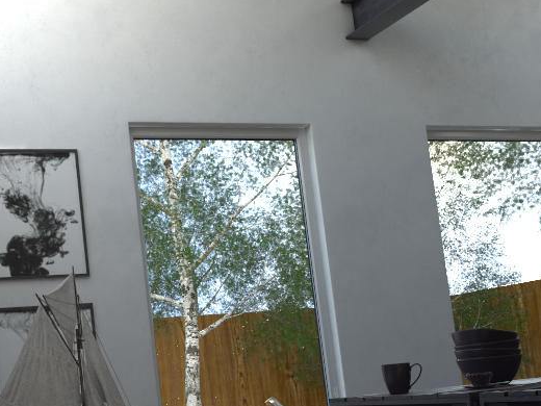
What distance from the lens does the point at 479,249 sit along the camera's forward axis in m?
5.19

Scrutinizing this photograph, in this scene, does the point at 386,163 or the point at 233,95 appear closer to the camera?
the point at 233,95

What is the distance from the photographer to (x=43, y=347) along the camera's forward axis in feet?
11.0

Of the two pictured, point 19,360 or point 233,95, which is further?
point 233,95

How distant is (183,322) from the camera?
14.0 feet

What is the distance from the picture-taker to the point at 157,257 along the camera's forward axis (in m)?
4.27

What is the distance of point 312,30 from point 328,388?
5.94 ft

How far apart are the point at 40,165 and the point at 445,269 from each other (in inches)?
86.4

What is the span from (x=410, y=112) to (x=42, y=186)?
2072mm

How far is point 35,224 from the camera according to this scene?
3.90m

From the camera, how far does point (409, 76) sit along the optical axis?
16.8 ft

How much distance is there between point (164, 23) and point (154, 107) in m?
0.43

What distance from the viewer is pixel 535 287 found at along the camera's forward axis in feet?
17.4

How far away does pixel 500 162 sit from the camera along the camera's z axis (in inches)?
212

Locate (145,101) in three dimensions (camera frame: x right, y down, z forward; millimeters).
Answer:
(-581, -479, 4314)

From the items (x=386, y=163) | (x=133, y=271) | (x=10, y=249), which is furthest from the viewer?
(x=386, y=163)

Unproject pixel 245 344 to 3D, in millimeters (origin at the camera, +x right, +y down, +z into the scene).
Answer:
(-124, 674, 4392)

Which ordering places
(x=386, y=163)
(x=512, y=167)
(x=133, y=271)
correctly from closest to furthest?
(x=133, y=271) → (x=386, y=163) → (x=512, y=167)

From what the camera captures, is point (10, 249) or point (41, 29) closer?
point (10, 249)

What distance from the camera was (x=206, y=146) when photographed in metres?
4.53

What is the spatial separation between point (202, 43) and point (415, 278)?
1.59 m

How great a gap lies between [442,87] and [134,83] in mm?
1767

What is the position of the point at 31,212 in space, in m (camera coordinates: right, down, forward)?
(-1.04, 0.03, 3.91)
